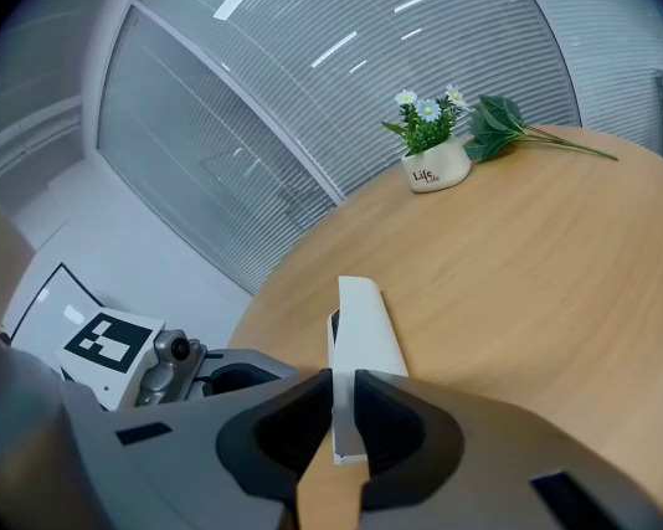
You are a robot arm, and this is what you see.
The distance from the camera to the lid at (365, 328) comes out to 14.1 centimeters.
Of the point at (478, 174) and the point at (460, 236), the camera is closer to the point at (460, 236).
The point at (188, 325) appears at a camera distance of 112.9 centimeters.
